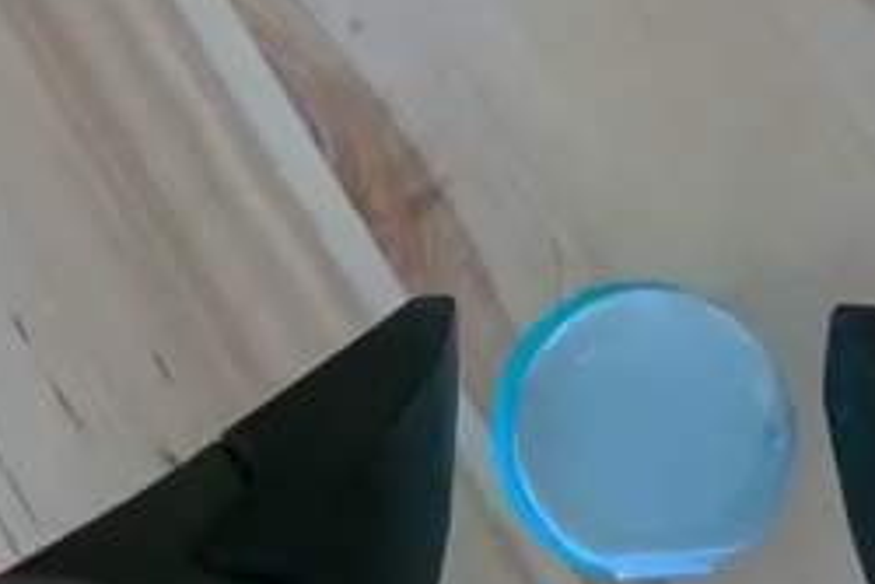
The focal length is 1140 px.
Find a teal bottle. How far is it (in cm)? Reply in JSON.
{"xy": [642, 428], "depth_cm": 11.9}
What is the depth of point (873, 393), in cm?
9.1
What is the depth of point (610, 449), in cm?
11.8
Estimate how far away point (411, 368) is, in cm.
8.8
